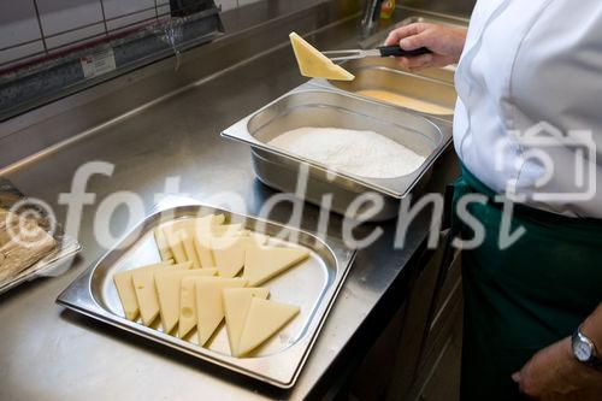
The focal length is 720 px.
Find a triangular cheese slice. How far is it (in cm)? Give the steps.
Position in the image: (238, 311)
Edges: (231, 353), (246, 288)
Apparent span = √((246 - 231)² + (353 - 288)²) = 67 px
Actual span ≈ 7.7 cm
Depth = focal length · actual span / apparent span = 720 · 7.7 / 67 = 82.7 cm
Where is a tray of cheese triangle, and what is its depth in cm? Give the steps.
Position in the image: (218, 289)
Edges: (78, 277), (334, 299)
Apparent span = √((334 - 78)² + (299 - 277)²) = 257 px
Actual span ≈ 30.8 cm
Depth = focal length · actual span / apparent span = 720 · 30.8 / 257 = 86.3 cm
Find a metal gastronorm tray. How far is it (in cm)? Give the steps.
Position in the image: (283, 289)
Edges: (74, 282), (329, 306)
Apparent span = √((329 - 74)² + (306 - 282)²) = 256 px
Actual span ≈ 31.0 cm
Depth = focal length · actual span / apparent span = 720 · 31.0 / 256 = 87.2 cm
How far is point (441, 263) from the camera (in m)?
1.12
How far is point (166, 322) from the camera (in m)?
0.82
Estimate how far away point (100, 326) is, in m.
0.83
